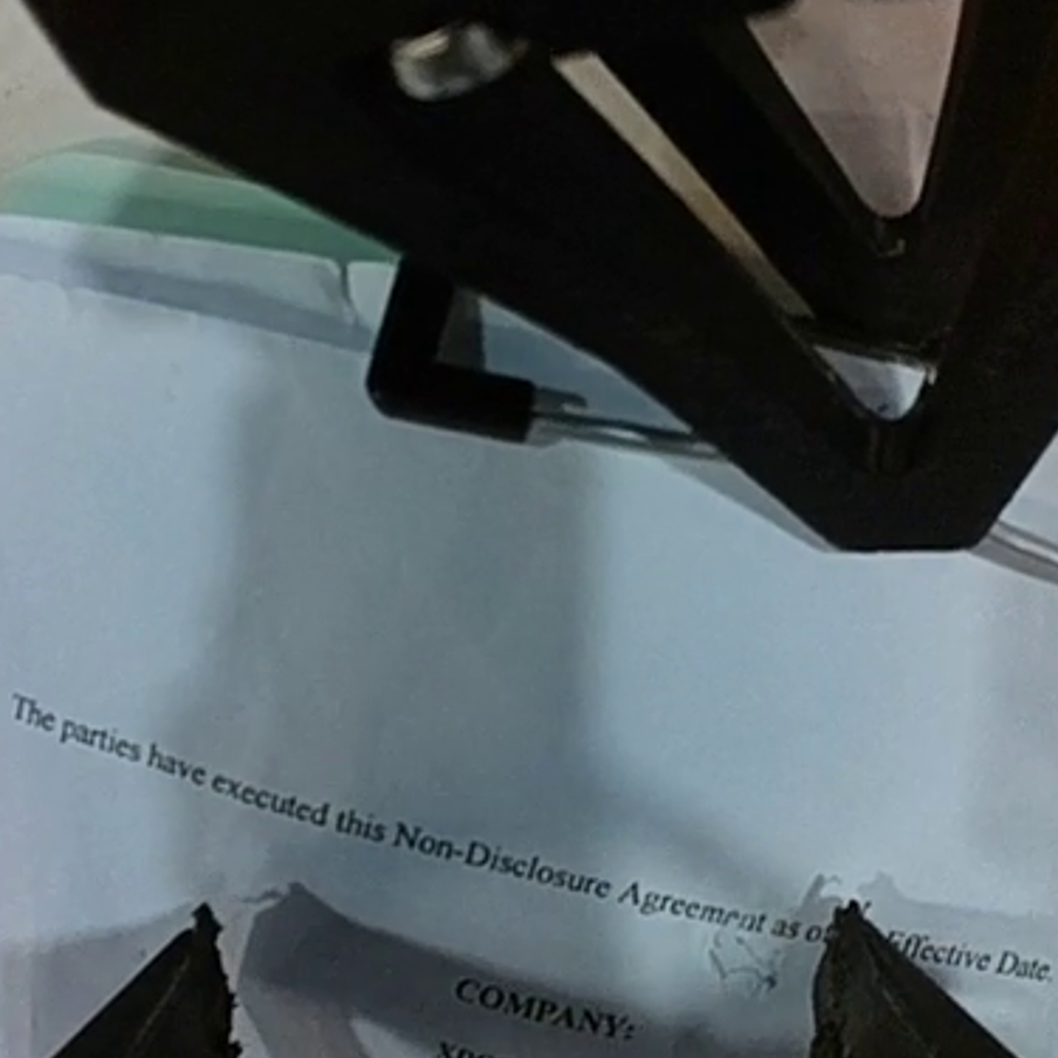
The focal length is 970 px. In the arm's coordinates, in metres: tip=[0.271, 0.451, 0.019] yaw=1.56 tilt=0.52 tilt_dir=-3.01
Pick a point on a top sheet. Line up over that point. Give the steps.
Top sheet: pixel (450, 664)
Where the gripper would land: (525, 962)
Error right in the picture ≈ -0.007 m
Error up in the picture ≈ 0.035 m
Picture right, in the arm's axes = (cos(yaw), sin(yaw)) = (cos(1.56), sin(1.56)) = (0.011, 1.000)
Picture up, in the arm's axes = (-sin(yaw), cos(yaw)) = (-1.000, 0.011)
Move = error right × picture right + error up × picture up = -0.007 × (0.011, 1.000) + 0.035 × (-1.000, 0.011) = (-0.035, -0.007) m
Target = tip + move = (0.271, 0.451) + (-0.035, -0.007) = (0.236, 0.444) m
Length of the move = √((-0.035)² + (-0.007)²) = 0.036 m
Lined up before moving (within 0.02 m)? 0.036 ≥ 0.02, so no
